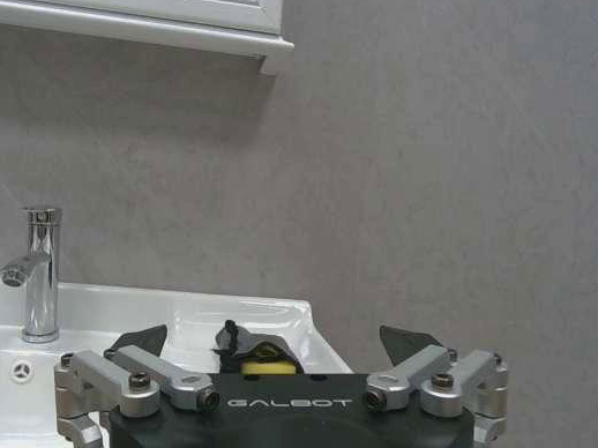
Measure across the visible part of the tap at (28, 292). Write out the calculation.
Real size ~ 19.2 cm
Endpoints: (27, 341), (31, 207)
Size in the image = sqrt((31 - 27)**2 + (341 - 207)**2) = 134 px
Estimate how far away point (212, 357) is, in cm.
65.0
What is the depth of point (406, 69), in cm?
73.7
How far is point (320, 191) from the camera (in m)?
0.743
